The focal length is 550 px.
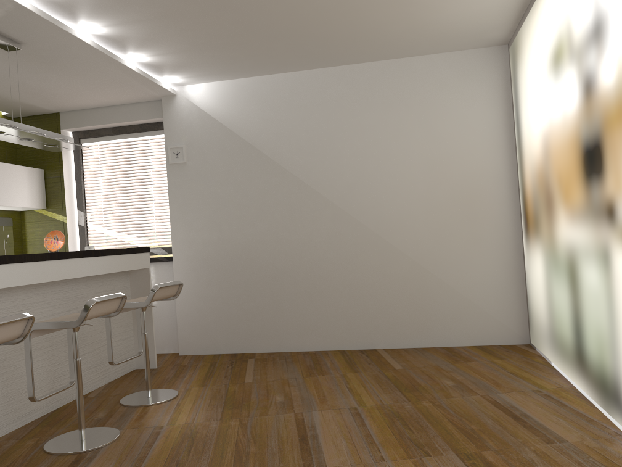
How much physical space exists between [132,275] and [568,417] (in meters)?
3.78

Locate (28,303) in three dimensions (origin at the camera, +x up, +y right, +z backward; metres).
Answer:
(-0.48, -1.95, -3.75)

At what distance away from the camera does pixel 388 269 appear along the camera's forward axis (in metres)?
5.23

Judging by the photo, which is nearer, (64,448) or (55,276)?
(64,448)

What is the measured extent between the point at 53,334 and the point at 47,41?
84.0 inches

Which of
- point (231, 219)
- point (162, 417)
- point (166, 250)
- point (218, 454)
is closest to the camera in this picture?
point (218, 454)

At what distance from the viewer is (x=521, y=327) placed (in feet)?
16.5

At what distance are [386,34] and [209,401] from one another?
322cm

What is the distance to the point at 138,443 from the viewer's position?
3135mm

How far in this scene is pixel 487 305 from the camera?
507cm

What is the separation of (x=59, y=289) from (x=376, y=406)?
2481 millimetres

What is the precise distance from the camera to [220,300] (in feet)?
18.1

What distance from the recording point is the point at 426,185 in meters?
5.16

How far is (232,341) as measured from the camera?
18.1ft

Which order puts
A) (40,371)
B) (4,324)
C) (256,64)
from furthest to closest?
(256,64) > (40,371) > (4,324)

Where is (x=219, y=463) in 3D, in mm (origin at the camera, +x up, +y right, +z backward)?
(-1167, -466, -2772)

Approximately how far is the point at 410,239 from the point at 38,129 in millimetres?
3296

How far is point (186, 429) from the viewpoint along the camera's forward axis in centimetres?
332

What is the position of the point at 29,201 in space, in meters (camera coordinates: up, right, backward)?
(0.34, -2.95, -5.71)

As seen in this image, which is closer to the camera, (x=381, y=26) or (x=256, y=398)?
(x=256, y=398)

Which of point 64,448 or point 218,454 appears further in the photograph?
point 64,448

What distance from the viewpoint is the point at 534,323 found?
4.66 metres

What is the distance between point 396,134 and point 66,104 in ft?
11.2
